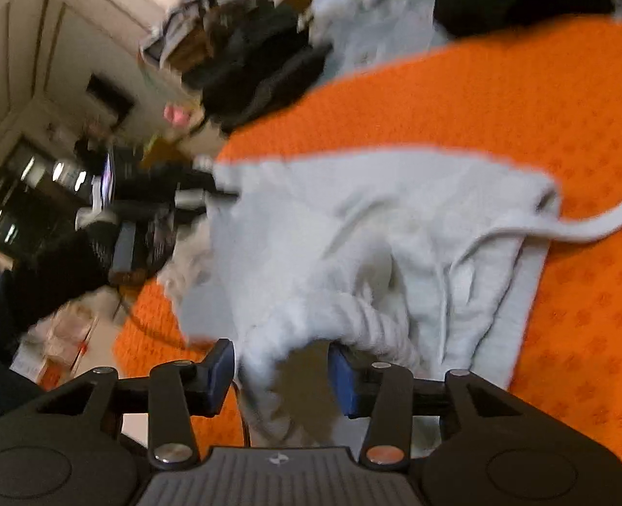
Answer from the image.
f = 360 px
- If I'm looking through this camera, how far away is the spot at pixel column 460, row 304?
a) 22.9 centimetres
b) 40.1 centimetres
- a) 22.9 centimetres
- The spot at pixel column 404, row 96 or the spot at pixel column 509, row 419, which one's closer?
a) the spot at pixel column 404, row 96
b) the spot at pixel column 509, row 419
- b) the spot at pixel column 509, row 419
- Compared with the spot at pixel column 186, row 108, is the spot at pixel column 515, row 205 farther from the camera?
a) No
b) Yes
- a) No
